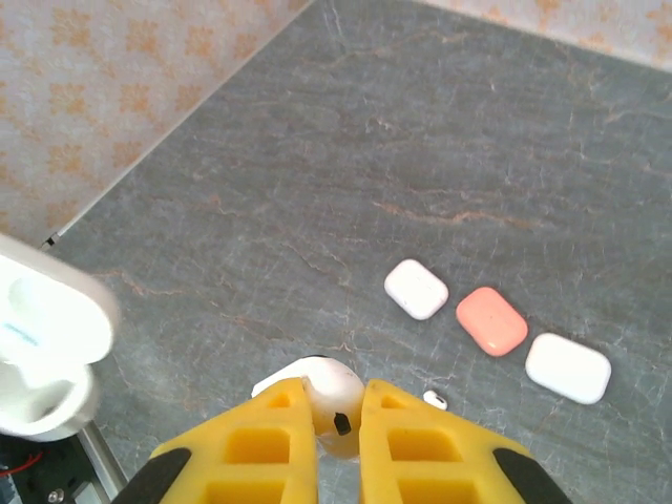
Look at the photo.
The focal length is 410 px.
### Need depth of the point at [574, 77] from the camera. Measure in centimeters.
about 48.2 cm

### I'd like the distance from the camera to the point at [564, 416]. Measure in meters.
about 0.331 m

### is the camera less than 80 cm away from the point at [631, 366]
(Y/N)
Y

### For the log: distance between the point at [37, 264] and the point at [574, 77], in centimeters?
about 55.9 cm

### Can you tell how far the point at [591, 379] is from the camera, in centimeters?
about 32.2 cm

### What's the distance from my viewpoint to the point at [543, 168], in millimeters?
about 438 mm

